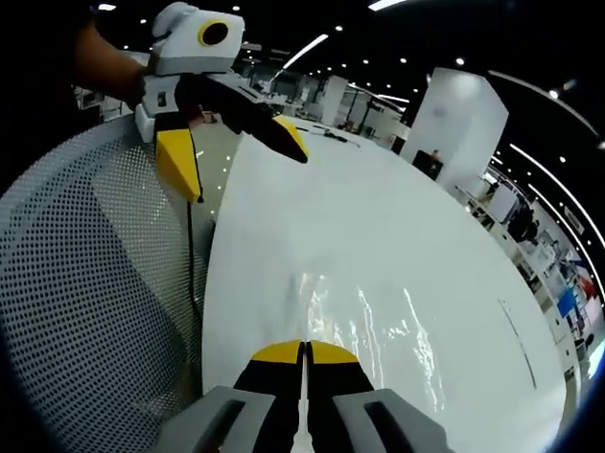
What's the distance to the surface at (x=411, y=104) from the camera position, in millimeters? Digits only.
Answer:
2956
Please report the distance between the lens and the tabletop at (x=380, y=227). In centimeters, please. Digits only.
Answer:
35.9
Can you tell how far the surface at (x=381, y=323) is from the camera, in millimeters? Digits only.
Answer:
190
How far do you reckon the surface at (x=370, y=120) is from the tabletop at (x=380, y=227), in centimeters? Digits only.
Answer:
617.1
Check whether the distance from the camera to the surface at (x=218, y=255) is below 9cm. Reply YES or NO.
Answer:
NO
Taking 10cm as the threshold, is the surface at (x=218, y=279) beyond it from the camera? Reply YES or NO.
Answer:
YES
